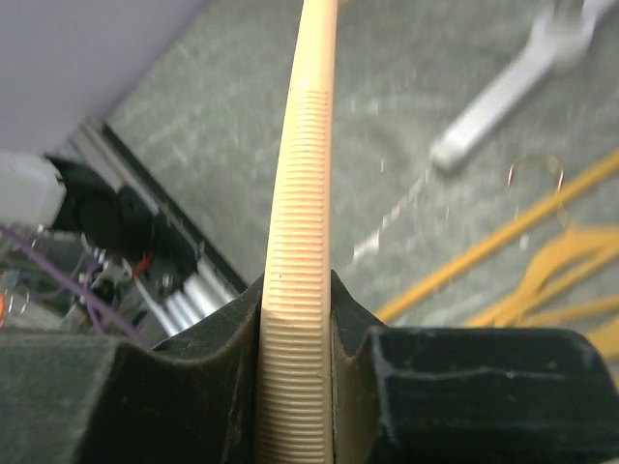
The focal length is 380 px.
Checking: how far is pixel <423, 288> from my camera right now in inches? Leave out the unit.
14.7

Please estimate how far pixel <367, 217> lies from pixel <515, 429>. Measure in inches. Leave out the unit.
15.6

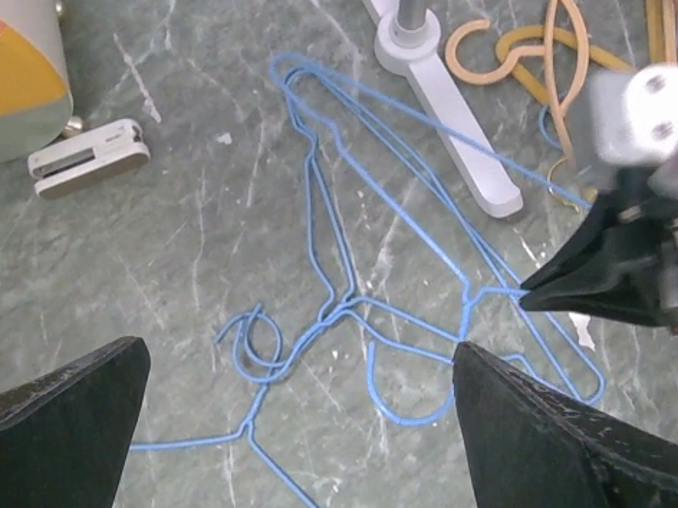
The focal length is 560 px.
Checking: how far is pixel <5, 264> from my camera right now in inches? Leave out the unit.
19.8

Please estimate how far pixel <365, 388> lies from pixel <5, 264>. Measure in inches. Leave out the unit.
13.6

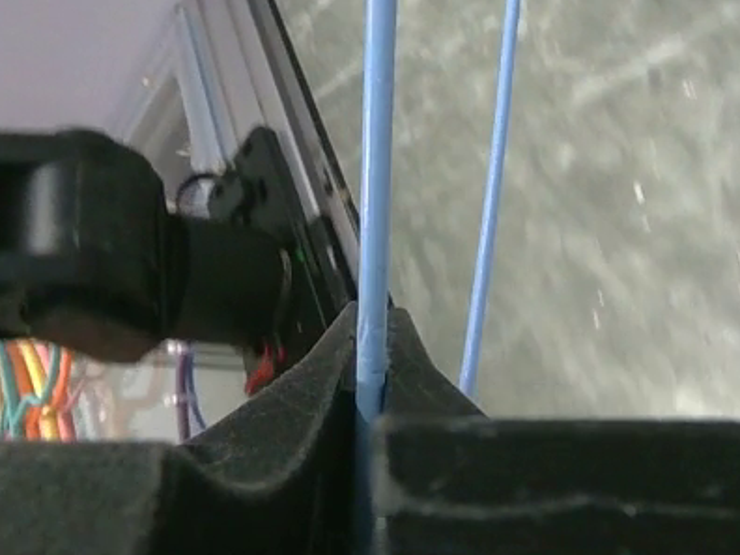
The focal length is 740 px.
Checking: how far is pixel <417, 253> from my camera right now in inches? Leave out the unit.
12.5

Please estimate how far pixel <484, 241> lies from pixel <256, 28>. Measure in inches. Leave out the unit.
10.4

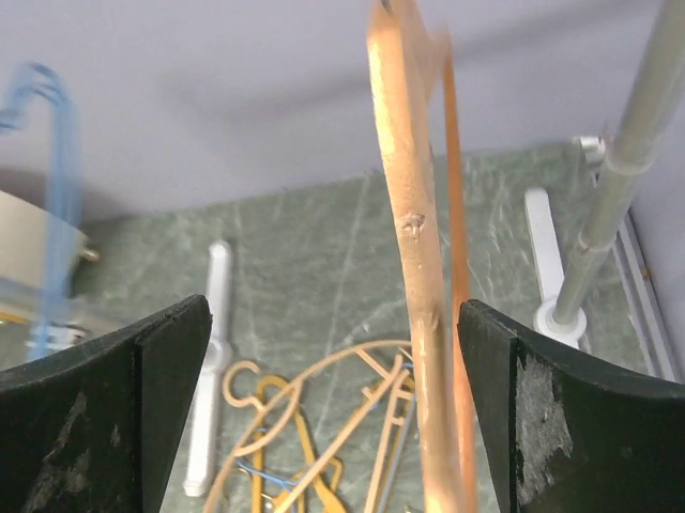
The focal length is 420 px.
Checking: how far is pixel <352, 25> from my camera right now in inches? Leave out the unit.
17.9

Please estimate how far pixel <31, 412> lies from pixel <305, 167>. Measure in inches. Leave out the unit.
25.5

